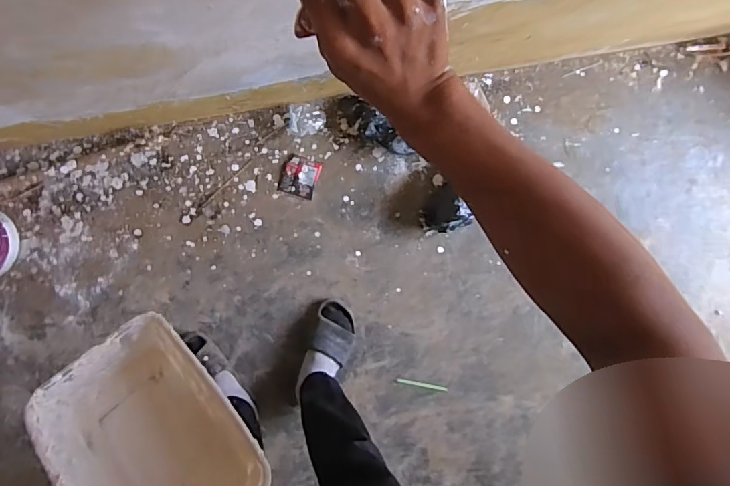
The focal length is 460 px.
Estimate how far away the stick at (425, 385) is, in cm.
114.9
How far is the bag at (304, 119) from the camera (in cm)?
113.2
